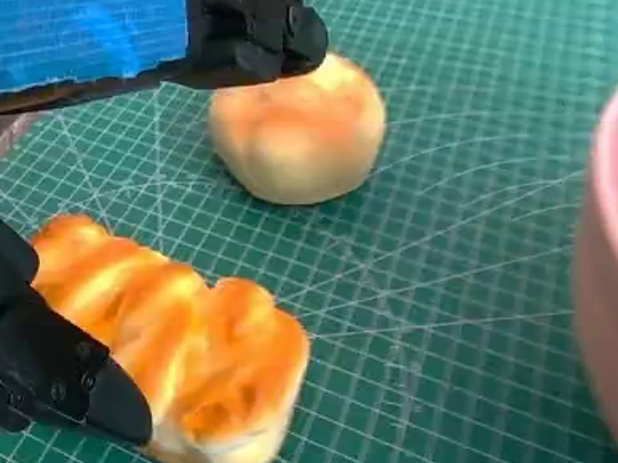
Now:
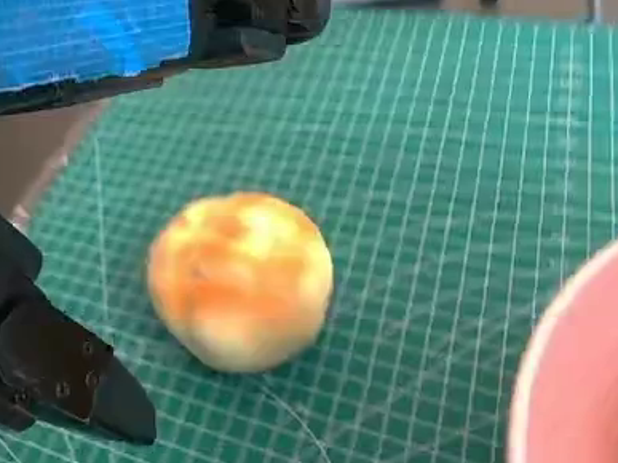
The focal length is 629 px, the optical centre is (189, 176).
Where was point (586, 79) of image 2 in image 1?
[616, 23]
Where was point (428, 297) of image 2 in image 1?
[466, 166]
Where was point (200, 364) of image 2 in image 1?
[250, 197]
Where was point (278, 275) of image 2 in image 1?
[343, 104]
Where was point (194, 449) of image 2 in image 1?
[241, 260]
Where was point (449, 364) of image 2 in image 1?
[484, 216]
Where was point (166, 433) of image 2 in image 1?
[215, 247]
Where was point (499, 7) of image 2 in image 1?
hidden
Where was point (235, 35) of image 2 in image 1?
on the gripper
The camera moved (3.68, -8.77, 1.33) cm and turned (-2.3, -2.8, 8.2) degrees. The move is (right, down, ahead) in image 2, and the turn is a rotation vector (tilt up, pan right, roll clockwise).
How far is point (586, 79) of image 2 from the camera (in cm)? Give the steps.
Same point in image 1: (616, 23)
Lens distortion: small
With the camera's turn undone = (616, 23) rotated by (2.3, 2.8, -8.2) degrees = (639, -75)
Shift in y = -75 − 79 = -154 px
Pixels from centre = -75 − 176 = -251 px
Depth = (focal length × move down − pixels from centre × move ahead) / shift = (629 × (-8.77) − (-251) × 1.33) / (-154) = (-5516.33 − (-333.83)) / (-154) = -5182.5 / (-154) = 33.7 cm
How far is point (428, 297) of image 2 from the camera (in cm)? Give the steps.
Same point in image 1: (466, 166)
Lens distortion: small
With the camera's turn undone = (466, 166) rotated by (2.3, 2.8, -8.2) degrees = (498, 98)
Shift in y = 98 − 297 = -199 px
Pixels from centre = 98 − 176 = -78 px
Depth = (focal length × move down − pixels from centre × move ahead) / shift = (629 × (-8.77) − (-78) × 1.33) / (-199) = (-5516.33 − (-103.74)) / (-199) = -5412.59 / (-199) = 27.2 cm
